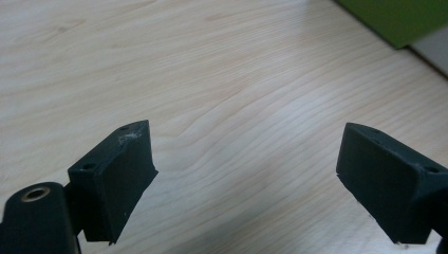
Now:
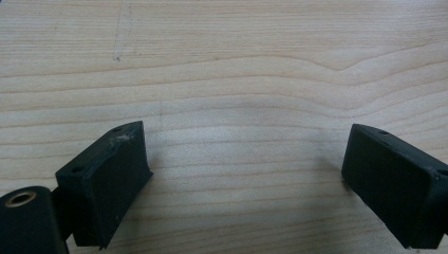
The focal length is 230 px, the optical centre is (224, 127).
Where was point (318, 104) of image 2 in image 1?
[166, 169]
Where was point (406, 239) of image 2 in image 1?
on the gripper
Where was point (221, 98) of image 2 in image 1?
hidden
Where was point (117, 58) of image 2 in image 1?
out of view
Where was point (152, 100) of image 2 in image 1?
hidden
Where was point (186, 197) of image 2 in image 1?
out of view
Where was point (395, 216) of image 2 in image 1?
on the gripper
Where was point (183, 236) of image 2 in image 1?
out of view
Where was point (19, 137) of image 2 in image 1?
out of view
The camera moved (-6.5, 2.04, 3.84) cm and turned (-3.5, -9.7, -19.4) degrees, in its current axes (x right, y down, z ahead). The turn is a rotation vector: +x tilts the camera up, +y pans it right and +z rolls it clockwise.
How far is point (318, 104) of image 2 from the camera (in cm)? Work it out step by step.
In image 1: (166, 169)
Lens distortion: small
Corrected for the turn = (166, 169) rotated by (3.5, 9.7, 19.4) degrees = (198, 139)
Disparity in x = 198 − 318 = -120 px
Pixels from centre = 198 − 224 = -26 px
Depth = (focal length × move right − pixels from centre × move ahead) / disparity = (230 × (-6.5) − (-26) × 3.84) / (-120) = (-1495 − (-99.84)) / (-120) = -1395.16 / (-120) = 11.6 cm
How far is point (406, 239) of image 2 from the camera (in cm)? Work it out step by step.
In image 1: it moves with the camera, so can't triangulate
Depth ≈ 5.9 cm
